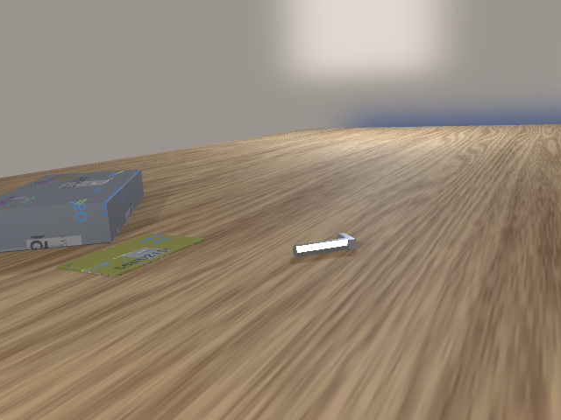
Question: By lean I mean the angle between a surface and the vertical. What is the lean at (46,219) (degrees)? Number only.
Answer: 0

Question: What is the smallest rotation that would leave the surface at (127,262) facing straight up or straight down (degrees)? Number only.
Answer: 0

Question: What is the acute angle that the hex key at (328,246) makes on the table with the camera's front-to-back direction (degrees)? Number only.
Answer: 73

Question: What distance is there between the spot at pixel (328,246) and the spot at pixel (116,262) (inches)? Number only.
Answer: 5.5

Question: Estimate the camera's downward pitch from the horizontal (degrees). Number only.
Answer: 12

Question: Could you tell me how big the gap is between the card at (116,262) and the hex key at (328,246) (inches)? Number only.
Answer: 3.2

